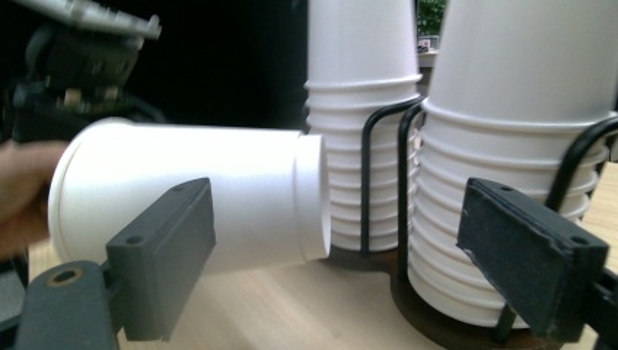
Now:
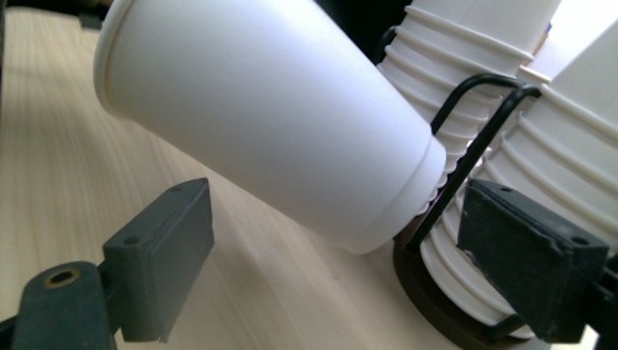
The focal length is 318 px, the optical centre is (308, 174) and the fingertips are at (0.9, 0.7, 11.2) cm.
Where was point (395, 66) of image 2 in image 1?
[318, 132]
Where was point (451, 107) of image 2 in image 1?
[367, 144]
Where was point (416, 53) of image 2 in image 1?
[326, 116]
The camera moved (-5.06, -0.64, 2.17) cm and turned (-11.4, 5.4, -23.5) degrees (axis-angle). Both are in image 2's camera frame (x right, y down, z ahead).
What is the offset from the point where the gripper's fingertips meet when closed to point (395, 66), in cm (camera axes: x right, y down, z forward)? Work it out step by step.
In image 1: (318, 132)
Lens distortion: small
Corrected for the turn = (318, 132) rotated by (11.4, -5.4, 23.5) degrees = (318, 69)
Parallax in x = 318 - 395 = -77 px
Pixels from centre = 318 - 308 = 10 px
Depth = (focal length * move right - pixels from centre * move ahead) / parallax = (318 * (-5.06) - 10 * 2.17) / (-77) = (-1609.08 - 21.7) / (-77) = -1630.78 / (-77) = 21.2 cm
Right of the camera = (x - centre x) * depth / focal length = (395 - 308) * 21.2 / 318 = 5.8 cm
Down from the camera = (y - centre y) * depth / focal length = (66 - 174) * 21.2 / 318 = -7.2 cm
Offset = (right, down, depth) - fingertips = (5.8, -7.2, 21.2) - (0.9, 0.7, 11.2) = (4.9, -7.9, 10.0) cm
Would the fingertips close on that exact spot? no
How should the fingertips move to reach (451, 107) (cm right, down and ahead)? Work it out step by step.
In image 1: (367, 144)
Lens distortion: small
Corrected for the turn = (367, 144) rotated by (11.4, -5.4, 23.5) degrees = (359, 102)
Parallax in x = 359 - 451 = -92 px
Pixels from centre = 359 - 308 = 51 px
Depth = (focal length * move right - pixels from centre * move ahead) / parallax = (318 * (-5.06) - 51 * 2.17) / (-92) = (-1609.08 - 110.67) / (-92) = -1719.75 / (-92) = 18.7 cm
Right of the camera = (x - centre x) * depth / focal length = (451 - 308) * 18.7 / 318 = 8.4 cm
Down from the camera = (y - centre y) * depth / focal length = (107 - 174) * 18.7 / 318 = -3.9 cm
Offset = (right, down, depth) - fingertips = (8.4, -3.9, 18.7) - (0.9, 0.7, 11.2) = (7.5, -4.6, 7.5) cm
Would the fingertips close on that exact spot? no
